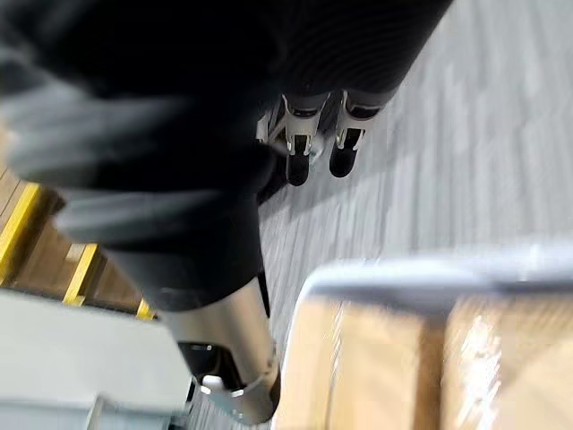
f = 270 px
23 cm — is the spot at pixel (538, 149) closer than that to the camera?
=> no
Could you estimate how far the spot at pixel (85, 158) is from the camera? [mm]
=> That's 50 mm.
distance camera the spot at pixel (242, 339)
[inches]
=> That's 3 in.
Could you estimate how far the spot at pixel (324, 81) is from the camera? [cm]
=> About 7 cm.
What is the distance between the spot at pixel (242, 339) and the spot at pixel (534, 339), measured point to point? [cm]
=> 16 cm
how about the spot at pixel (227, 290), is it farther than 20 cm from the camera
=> no
